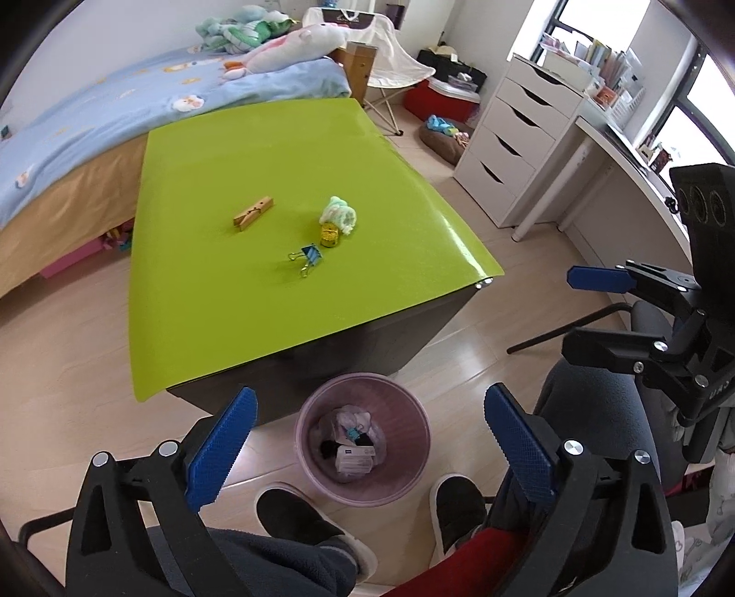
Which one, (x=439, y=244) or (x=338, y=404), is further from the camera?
(x=338, y=404)

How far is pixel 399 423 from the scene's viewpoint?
497 mm

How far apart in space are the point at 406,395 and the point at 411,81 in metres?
1.388

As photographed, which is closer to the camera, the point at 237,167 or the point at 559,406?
the point at 559,406

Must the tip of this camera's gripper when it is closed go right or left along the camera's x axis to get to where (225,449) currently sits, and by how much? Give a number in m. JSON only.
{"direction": "left", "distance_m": 0.047}

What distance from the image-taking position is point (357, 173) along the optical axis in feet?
1.318

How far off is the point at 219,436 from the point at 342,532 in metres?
0.516

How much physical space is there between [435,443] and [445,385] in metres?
0.152

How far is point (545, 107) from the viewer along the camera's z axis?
0.643 meters

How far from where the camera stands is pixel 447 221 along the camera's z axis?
0.393m

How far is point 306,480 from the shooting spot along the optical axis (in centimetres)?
50.7

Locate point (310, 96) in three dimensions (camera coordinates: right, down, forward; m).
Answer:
(-0.148, -0.527, 0.536)

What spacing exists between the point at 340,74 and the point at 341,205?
0.521 metres

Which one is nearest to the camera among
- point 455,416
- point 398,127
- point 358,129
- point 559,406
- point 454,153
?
point 559,406

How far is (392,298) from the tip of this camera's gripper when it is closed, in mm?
175

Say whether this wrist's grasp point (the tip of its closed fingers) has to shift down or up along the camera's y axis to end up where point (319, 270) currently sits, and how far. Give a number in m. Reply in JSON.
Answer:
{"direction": "up", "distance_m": 0.078}

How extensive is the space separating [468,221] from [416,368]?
66.8 cm

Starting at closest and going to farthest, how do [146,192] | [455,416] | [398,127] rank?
[146,192] < [455,416] < [398,127]

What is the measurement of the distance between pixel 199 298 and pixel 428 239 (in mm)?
284

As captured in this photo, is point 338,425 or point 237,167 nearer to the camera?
point 237,167

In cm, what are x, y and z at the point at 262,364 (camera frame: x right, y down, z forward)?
(-10.2, 5.0, 25.1)

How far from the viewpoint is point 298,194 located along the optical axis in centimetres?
34.8

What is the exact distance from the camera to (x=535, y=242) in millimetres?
1109

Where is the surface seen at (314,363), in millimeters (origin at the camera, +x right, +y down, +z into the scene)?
(-66, 62, 324)

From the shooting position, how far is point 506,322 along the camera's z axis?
2.729ft

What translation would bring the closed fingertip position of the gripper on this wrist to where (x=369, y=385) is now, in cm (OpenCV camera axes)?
(-0.3, 8.8, 33.0)

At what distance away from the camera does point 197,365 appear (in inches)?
8.51
